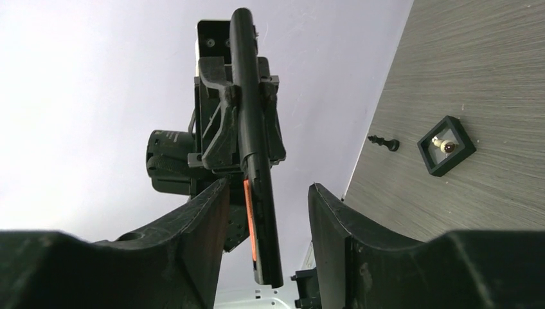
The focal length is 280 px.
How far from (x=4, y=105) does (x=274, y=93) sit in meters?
0.737

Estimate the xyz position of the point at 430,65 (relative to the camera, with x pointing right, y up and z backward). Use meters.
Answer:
(0.293, 0.168, -0.517)

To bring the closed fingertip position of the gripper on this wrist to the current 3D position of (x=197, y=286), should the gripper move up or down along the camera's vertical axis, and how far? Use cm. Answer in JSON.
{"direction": "down", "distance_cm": 2.4}

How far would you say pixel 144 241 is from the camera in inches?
2.66

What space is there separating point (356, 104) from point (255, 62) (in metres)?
0.616

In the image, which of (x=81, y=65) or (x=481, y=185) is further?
(x=81, y=65)

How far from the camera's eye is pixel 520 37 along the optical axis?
0.366 m

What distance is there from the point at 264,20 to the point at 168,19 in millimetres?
213

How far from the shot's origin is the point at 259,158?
13.4cm

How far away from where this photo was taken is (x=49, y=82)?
59.8cm

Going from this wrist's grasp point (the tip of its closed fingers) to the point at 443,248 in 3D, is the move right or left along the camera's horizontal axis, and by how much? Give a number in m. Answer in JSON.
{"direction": "right", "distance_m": 0.026}

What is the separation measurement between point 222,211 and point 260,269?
0.031 m

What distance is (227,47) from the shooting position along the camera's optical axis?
0.892 ft

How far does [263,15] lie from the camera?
2.093 feet

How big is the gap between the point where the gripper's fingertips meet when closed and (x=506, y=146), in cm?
35.6

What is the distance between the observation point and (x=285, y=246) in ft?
2.555

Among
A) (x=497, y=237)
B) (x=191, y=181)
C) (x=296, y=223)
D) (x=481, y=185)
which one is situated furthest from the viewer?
(x=296, y=223)

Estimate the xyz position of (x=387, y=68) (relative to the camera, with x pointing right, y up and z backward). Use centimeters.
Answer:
(26.9, 20.7, -65.8)

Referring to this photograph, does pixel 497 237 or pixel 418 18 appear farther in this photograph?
pixel 418 18

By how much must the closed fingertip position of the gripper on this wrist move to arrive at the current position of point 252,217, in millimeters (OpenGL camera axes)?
(-7, -12, 17)

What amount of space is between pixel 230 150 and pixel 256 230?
77 millimetres

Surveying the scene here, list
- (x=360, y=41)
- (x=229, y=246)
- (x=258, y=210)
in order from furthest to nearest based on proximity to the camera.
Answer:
(x=360, y=41) > (x=229, y=246) > (x=258, y=210)

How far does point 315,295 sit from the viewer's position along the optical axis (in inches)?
17.53

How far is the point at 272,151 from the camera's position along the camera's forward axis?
20.3 cm

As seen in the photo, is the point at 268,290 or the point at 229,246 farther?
the point at 268,290

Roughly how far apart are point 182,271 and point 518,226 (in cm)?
38.6

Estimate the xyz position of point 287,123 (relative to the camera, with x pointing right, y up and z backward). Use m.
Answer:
(0.034, 0.079, -0.703)
